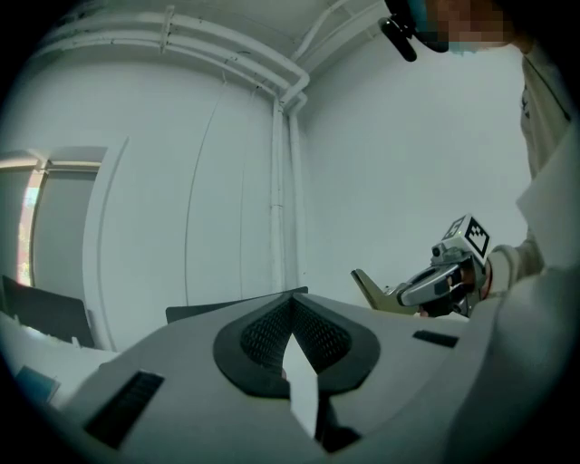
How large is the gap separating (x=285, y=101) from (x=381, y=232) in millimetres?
1562

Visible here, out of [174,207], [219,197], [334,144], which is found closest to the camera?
[174,207]

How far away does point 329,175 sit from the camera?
118.1 cm

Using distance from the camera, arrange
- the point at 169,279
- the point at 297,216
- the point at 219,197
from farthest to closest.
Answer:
the point at 297,216
the point at 219,197
the point at 169,279

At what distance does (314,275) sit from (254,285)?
55.4 cm

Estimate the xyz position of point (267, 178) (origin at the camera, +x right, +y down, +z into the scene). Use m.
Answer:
(-0.173, -0.385, 1.003)

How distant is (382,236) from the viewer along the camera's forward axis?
839mm

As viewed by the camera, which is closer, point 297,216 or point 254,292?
point 254,292

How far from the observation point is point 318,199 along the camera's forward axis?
122.8 centimetres

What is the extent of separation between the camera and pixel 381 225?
2.789 ft

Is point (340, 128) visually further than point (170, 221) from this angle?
Yes

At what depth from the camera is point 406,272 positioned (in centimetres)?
70.4

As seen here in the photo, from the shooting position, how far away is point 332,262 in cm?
107.1

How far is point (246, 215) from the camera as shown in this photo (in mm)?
855

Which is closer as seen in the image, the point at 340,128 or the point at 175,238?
the point at 175,238

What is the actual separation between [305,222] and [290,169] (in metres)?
0.494

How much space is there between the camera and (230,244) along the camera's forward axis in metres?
0.762

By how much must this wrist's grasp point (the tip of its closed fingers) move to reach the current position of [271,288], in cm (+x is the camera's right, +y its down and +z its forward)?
(-13.8, 35.3, 77.2)

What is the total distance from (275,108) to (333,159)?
0.797 metres

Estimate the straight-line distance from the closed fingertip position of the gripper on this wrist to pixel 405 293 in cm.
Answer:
17.1

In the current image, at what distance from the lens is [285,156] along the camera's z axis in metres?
1.169

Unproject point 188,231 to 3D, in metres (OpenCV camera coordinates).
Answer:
(-0.535, 0.013, 0.625)

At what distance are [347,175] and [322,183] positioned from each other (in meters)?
0.249

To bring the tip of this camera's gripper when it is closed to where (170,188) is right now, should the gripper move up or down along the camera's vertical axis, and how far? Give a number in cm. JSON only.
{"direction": "up", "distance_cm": 27.5}

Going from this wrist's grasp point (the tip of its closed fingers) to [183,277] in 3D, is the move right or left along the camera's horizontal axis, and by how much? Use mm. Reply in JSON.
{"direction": "left", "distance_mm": 554}

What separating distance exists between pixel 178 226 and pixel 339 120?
5.358 feet

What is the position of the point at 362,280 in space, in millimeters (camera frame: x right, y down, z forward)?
(106, 76, 183)
